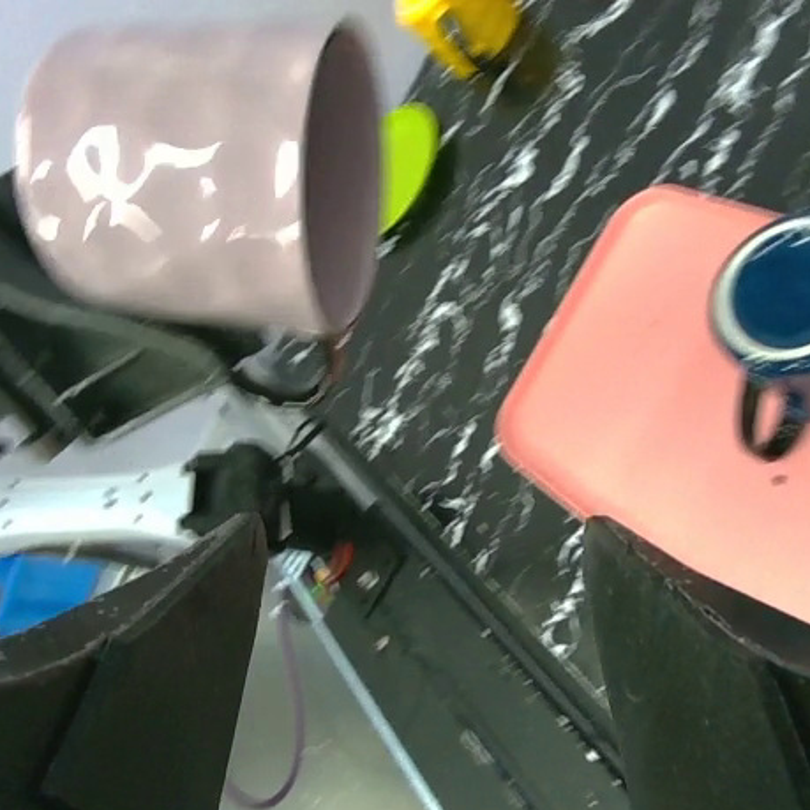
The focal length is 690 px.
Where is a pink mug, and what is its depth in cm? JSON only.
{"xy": [198, 166], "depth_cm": 17.6}
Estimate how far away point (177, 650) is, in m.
0.097
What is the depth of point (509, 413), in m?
0.529
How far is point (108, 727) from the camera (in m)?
0.077
